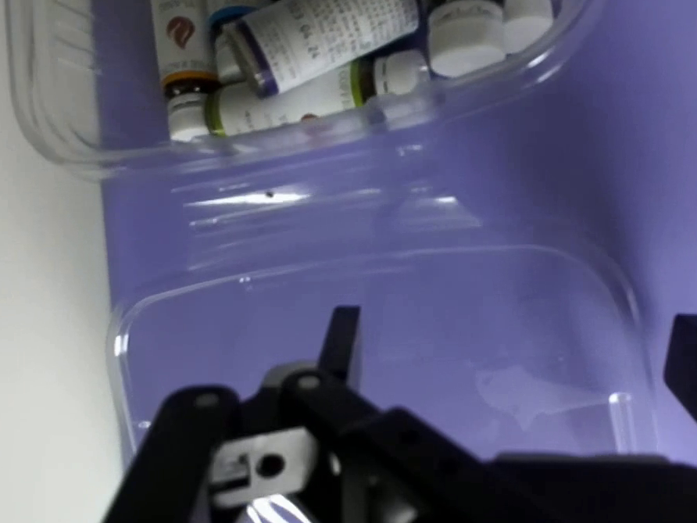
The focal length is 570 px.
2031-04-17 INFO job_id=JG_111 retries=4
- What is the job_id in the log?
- JG_111
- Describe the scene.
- A robot's black gripper is over a purple surface, with a clear, empty-looking container beneath it. Another clear container at the top holds several small labelled bottles with white caps. A plain white area runs along the left side.
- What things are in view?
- Small labelled bottles with white caps, clear containers, a purple surface, a white area and black gripper parts.
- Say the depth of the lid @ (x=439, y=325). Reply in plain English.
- The z-distance from the camera to the lid @ (x=439, y=325) is 197 mm.
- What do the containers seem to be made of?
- Clear plastic
